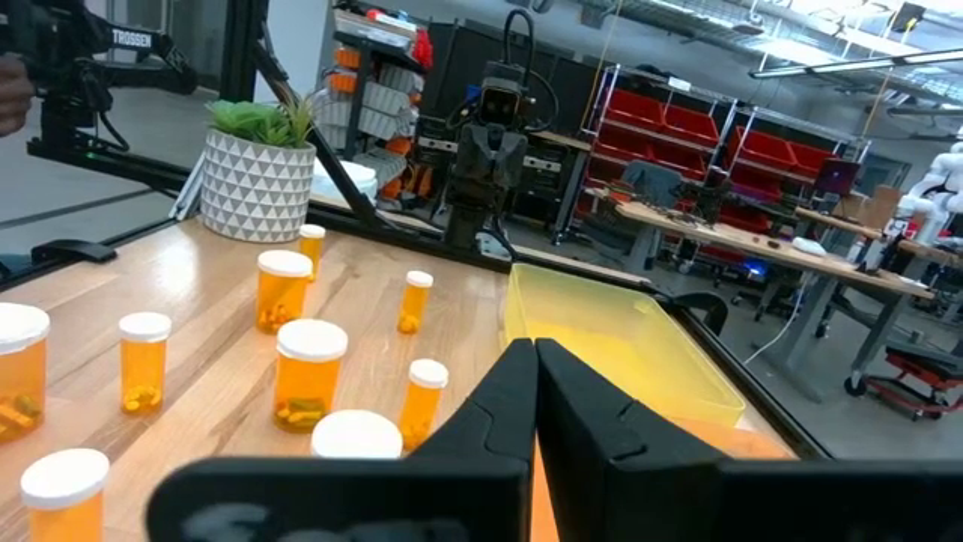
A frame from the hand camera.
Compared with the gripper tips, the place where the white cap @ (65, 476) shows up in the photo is lower.
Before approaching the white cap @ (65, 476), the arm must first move 17.5 centimetres to the left and 8.6 centimetres down.
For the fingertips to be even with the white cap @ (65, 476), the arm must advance 5.4 centimetres.
